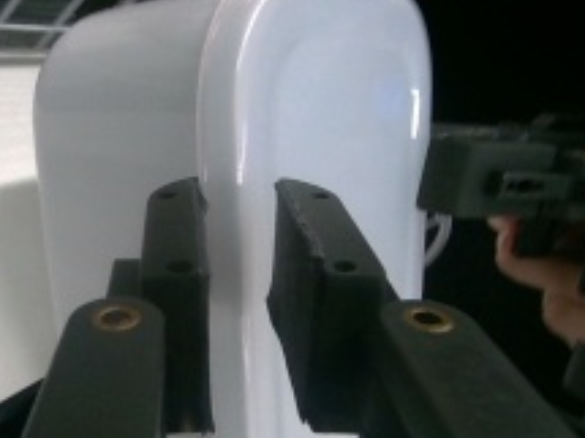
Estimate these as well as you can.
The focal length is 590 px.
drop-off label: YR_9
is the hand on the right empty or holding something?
it's holding something dark.
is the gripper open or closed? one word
open
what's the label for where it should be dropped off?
the drop-off label is YR_9.
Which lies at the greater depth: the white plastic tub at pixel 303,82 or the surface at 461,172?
surface at 461,172
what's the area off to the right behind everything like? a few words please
very dark, almost black
